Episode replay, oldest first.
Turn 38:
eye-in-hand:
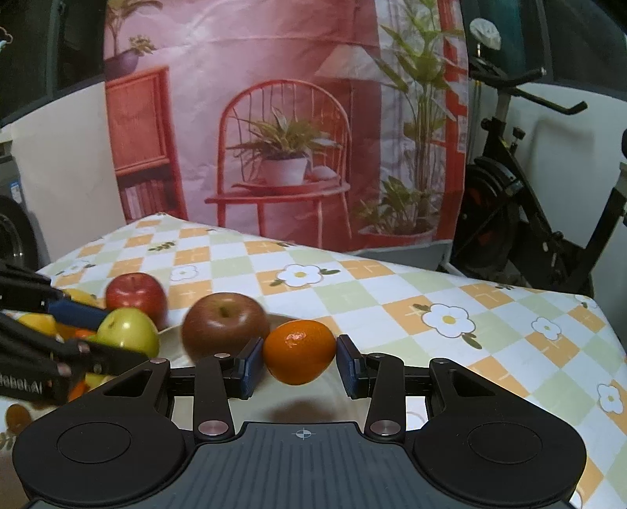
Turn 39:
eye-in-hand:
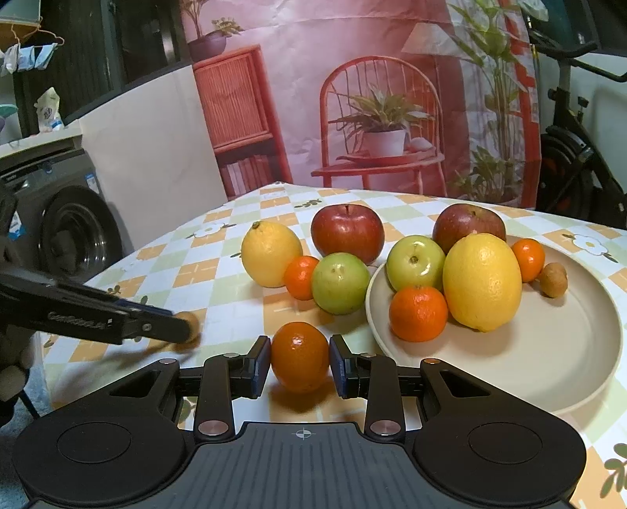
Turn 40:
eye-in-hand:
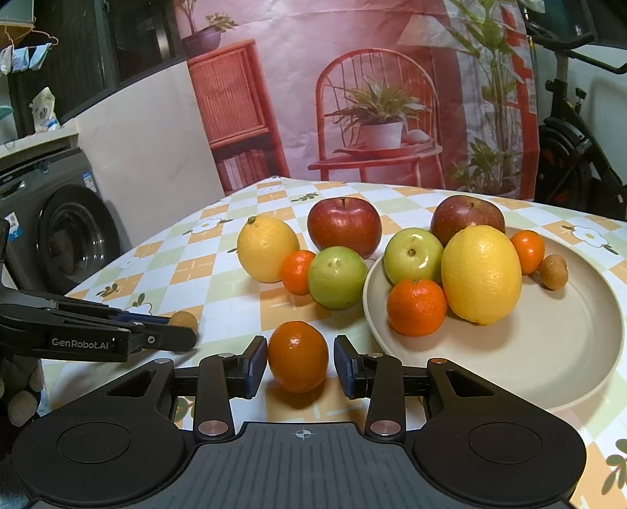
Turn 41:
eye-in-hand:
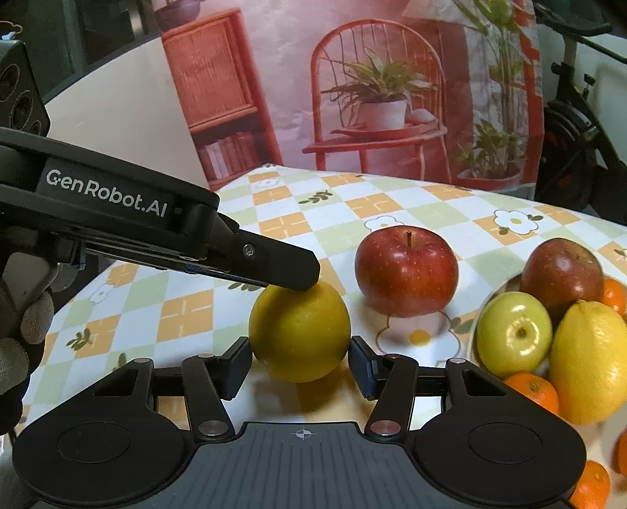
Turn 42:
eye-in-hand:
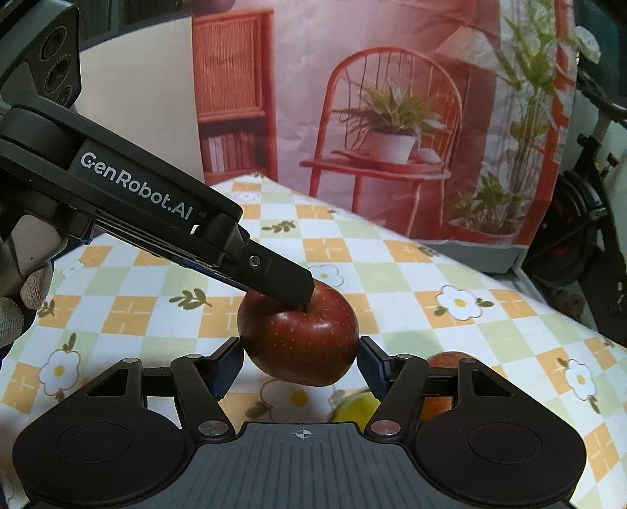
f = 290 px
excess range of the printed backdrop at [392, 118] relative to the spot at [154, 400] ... 49.2 cm.
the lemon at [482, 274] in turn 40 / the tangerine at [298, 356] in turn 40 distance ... 11.0 cm.
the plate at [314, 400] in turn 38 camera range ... 18.7 cm.
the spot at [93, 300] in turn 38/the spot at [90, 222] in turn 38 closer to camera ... The spot at [93, 300] in turn 38.
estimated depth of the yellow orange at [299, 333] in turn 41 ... 12.0 cm.
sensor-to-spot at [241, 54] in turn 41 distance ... 55.6 cm.
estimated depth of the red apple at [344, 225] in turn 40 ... 24.2 cm.
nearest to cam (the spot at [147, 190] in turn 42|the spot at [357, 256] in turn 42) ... The spot at [147, 190] in turn 42.
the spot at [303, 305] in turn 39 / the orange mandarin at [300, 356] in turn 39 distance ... 11.0 cm.
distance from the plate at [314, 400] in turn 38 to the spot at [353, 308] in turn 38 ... 12.3 cm.
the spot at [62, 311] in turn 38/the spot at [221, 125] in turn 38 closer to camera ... The spot at [62, 311] in turn 38.
